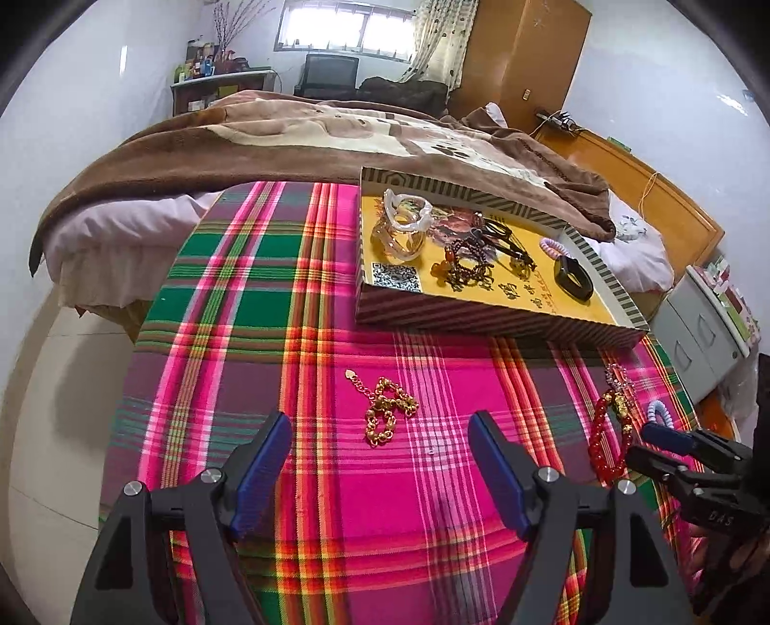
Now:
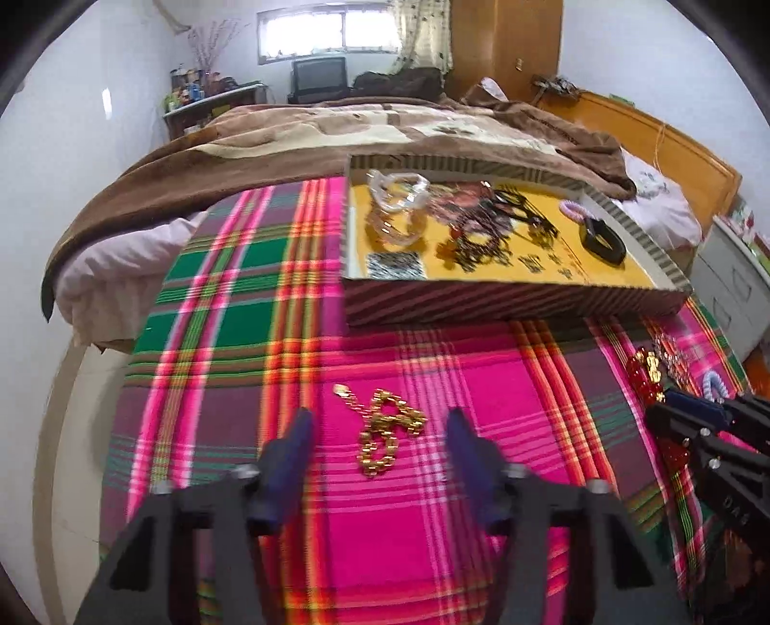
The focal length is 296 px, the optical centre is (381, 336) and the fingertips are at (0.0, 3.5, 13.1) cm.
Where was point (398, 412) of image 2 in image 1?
[397, 397]
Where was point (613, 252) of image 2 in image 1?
[582, 289]
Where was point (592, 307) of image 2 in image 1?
[556, 334]
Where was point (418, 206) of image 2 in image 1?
[423, 229]
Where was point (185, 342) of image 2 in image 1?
[203, 316]
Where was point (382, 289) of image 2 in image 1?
[388, 297]
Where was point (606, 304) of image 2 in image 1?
[569, 332]
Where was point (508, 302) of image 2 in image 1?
[488, 321]
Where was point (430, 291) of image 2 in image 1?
[429, 304]
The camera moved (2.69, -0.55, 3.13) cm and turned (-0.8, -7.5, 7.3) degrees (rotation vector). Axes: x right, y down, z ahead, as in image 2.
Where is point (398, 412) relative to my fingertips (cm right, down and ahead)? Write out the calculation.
Same point in image 1: (397, 397)
Lens distortion: small
Corrected for the turn = (397, 397) rotated by (0.8, 7.5, -7.3) degrees = (444, 389)
Disparity in x = 444 − 398 = 46 px
Pixels from centre = 444 − 381 = 63 px
Depth = (focal length × move right − pixels from centre × move ahead) ÷ disparity = (296 × 2.69 − 63 × 3.13) ÷ 46 = (796.24 − 197.19) ÷ 46 = 599.05 ÷ 46 = 13.0 cm
Right of the camera = (x − centre x) × depth ÷ focal length = (398 − 381) × 13.0 ÷ 296 = 0.7 cm
Down from the camera = (y − centre y) × depth ÷ focal length = (412 − 336) × 13.0 ÷ 296 = 3.3 cm
Offset = (right, down, depth) − fingertips = (0.7, 3.3, 13.0) − (0.0, 3.5, 13.1) = (0.7, -0.2, -0.1) cm
Would closing now pinch that exact spot? yes
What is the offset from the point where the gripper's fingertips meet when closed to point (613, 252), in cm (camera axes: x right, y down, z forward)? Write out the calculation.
Same point in image 1: (582, 289)
Lens distortion: too large to triangulate
Depth by eye ≈ 21.5 cm
Right of the camera ≈ 22.7 cm
Down from the camera ≈ -8.3 cm
Offset = (right, down, depth) − fingertips = (22.7, -8.3, 21.5) − (0.0, 3.5, 13.1) = (22.7, -11.8, 8.4) cm
Would closing now pinch that exact spot? no
